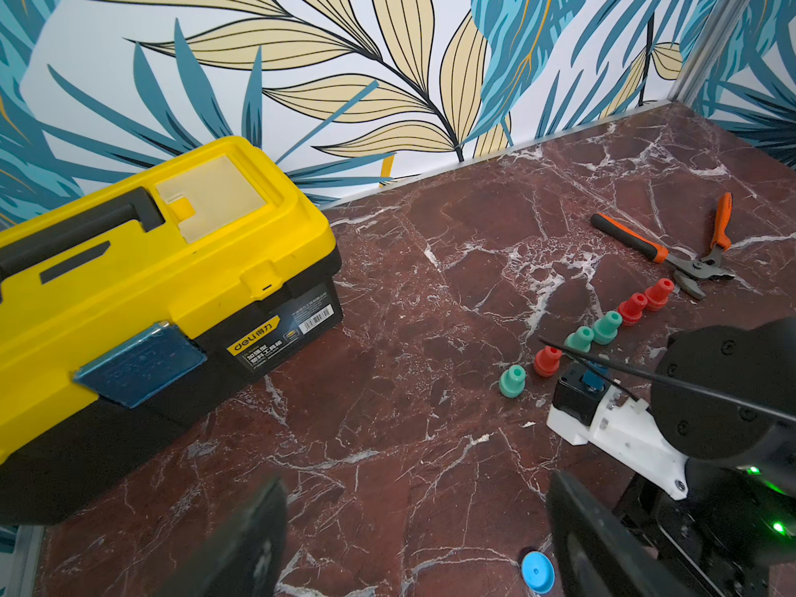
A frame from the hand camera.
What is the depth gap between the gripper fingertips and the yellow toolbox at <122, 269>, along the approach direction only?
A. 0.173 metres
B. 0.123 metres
A
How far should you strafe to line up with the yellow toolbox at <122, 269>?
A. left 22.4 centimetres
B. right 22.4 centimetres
A
